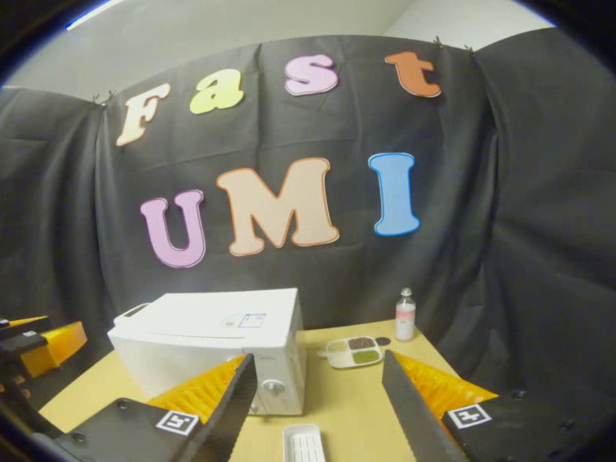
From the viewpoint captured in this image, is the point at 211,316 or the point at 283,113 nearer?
the point at 211,316

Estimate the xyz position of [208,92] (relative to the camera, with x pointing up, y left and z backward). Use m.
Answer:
(0.600, 0.372, -0.741)

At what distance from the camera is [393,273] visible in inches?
31.35

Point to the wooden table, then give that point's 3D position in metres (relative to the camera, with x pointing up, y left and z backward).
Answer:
(353, 418), at (-0.432, -0.092, -0.361)

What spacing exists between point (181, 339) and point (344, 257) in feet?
1.833

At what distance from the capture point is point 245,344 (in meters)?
0.373

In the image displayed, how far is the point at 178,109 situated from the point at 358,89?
2.188ft

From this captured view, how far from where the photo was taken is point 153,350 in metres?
0.379

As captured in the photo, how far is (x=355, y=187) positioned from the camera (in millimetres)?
769

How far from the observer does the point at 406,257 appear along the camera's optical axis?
78.6 centimetres

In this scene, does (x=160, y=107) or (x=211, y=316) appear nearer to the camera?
(x=211, y=316)

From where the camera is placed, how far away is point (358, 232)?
0.785m

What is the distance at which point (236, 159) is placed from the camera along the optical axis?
0.770 metres

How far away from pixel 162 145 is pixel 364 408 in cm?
110.3

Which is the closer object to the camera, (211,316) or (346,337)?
(211,316)

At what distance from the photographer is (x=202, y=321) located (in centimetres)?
46.7

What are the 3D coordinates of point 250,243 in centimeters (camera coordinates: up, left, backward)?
(-4.3, 18.6, -79.6)

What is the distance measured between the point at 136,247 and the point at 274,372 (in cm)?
75.6
